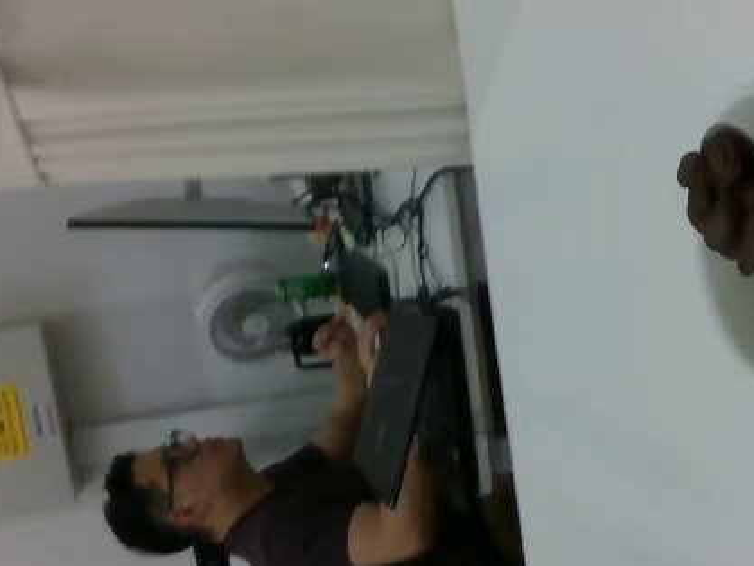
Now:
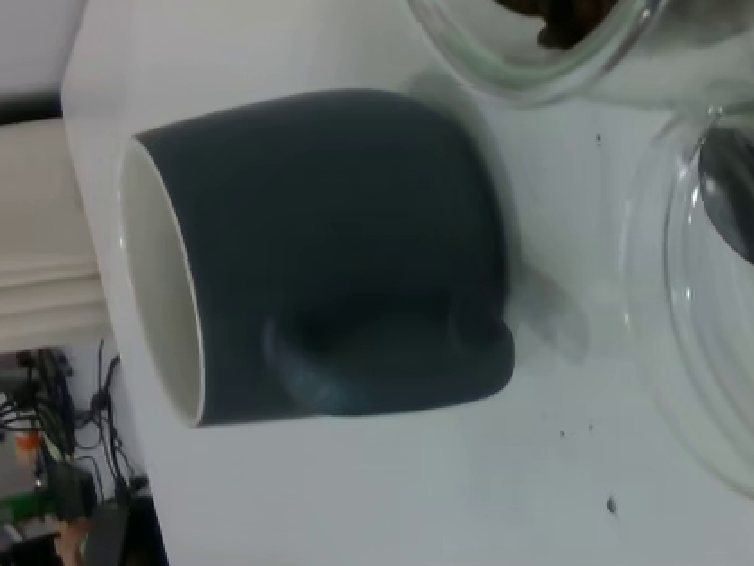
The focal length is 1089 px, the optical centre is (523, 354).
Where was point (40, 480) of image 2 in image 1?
[328, 263]
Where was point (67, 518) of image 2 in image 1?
[358, 307]
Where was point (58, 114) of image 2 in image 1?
out of view
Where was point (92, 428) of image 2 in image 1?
[397, 231]
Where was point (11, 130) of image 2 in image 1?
out of view
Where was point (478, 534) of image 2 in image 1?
out of view
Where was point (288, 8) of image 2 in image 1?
out of view
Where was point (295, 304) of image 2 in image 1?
out of view
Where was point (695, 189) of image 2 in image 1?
out of view
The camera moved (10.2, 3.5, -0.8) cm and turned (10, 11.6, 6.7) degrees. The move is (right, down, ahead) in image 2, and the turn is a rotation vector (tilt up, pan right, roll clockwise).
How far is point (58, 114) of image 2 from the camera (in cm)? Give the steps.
Same point in image 1: out of view, so can't triangulate
Depth ≈ 92.7 cm
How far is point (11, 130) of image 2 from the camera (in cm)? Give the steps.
Same point in image 1: out of view, so can't triangulate
Depth ≈ 88.2 cm
